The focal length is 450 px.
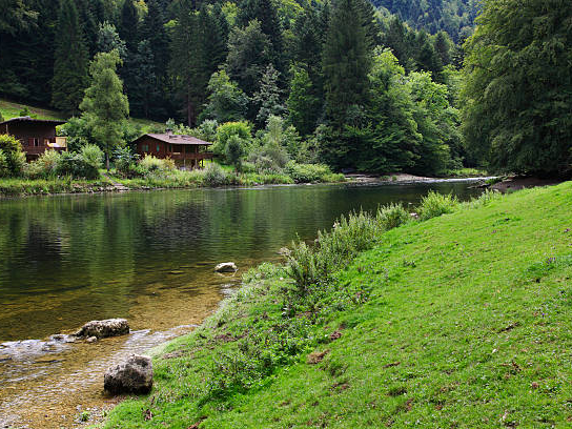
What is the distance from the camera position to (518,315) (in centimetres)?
672

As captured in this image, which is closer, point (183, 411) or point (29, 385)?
point (183, 411)

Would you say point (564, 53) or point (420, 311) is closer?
point (420, 311)

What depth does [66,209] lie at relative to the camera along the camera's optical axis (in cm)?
4371

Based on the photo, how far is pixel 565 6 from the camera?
115ft

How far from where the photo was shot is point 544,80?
122ft

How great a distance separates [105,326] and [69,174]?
2431 inches

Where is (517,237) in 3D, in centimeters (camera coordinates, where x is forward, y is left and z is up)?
(1143, -592, -58)

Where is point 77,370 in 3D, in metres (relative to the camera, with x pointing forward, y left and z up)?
(10.71, 4.84, -3.63)

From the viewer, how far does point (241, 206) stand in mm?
45030

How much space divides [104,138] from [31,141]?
1104cm

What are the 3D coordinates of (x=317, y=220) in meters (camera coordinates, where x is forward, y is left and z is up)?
(32.95, -2.26, -0.42)

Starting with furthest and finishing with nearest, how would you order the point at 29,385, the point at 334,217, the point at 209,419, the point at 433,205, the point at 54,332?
the point at 334,217 > the point at 433,205 > the point at 54,332 > the point at 29,385 > the point at 209,419

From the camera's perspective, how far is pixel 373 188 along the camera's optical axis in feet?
213

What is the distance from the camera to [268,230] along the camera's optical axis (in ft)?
97.8

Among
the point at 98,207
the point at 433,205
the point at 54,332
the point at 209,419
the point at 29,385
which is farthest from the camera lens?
the point at 98,207

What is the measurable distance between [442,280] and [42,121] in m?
77.5

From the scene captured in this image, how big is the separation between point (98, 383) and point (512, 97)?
39.0 m

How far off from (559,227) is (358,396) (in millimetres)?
7452

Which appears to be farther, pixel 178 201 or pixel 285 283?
pixel 178 201

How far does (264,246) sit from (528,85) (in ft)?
95.4

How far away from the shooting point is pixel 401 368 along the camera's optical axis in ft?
21.9

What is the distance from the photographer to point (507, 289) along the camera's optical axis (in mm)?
7946
